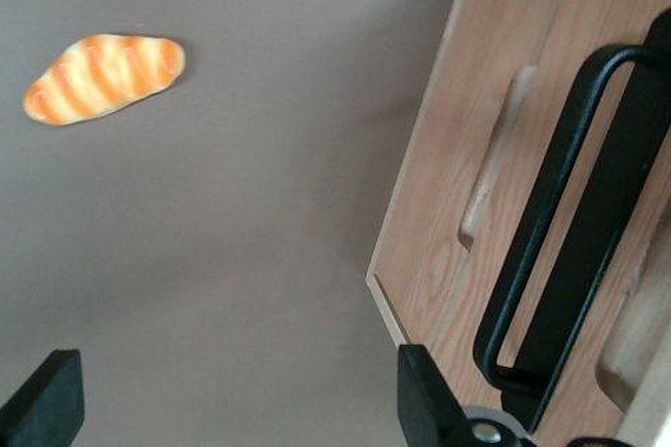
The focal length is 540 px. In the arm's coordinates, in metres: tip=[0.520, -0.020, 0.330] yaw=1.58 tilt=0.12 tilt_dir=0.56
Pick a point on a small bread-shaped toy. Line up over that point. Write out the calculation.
Small bread-shaped toy: pixel (108, 71)
Going straight down, the gripper lands at: (238, 122)
Gap right in the picture ≈ -0.103 m
Gap up in the picture ≈ 0.049 m
Picture right, in the arm's axes = (cos(yaw), sin(yaw)) = (cos(1.58), sin(1.58)) = (-0.009, 1.000)
Picture up, in the arm's axes = (-sin(yaw), cos(yaw)) = (-1.000, -0.009)
Move = gap right × picture right + gap up × picture up = -0.103 × (-0.009, 1.000) + 0.049 × (-1.000, -0.009) = (-0.048, -0.103) m
Goal = tip + move = (0.520, -0.020) + (-0.048, -0.103) = (0.472, -0.123) m
Length of the move = √((-0.048)² + (-0.103)²) = 0.114 m
Lined up before moving (within 0.02 m)? 0.114 ≥ 0.02, so no
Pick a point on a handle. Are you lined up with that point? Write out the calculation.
Handle: pixel (664, 61)
Going straight down, the gripper lands at: (238, 122)
Gap right in the picture ≈ 0.178 m
Gap up in the picture ≈ 0.072 m
Picture right, in the arm's axes = (cos(yaw), sin(yaw)) = (cos(1.58), sin(1.58)) = (-0.009, 1.000)
Picture up, in the arm's axes = (-sin(yaw), cos(yaw)) = (-1.000, -0.009)
Move = gap right × picture right + gap up × picture up = 0.178 × (-0.009, 1.000) + 0.072 × (-1.000, -0.009) = (-0.074, 0.177) m
Goal = tip + move = (0.520, -0.020) + (-0.074, 0.177) = (0.446, 0.157) m
Length of the move = √((-0.074)² + 0.177²) = 0.192 m
Lined up (within 0.02 m)? 0.192 ≥ 0.02, so no
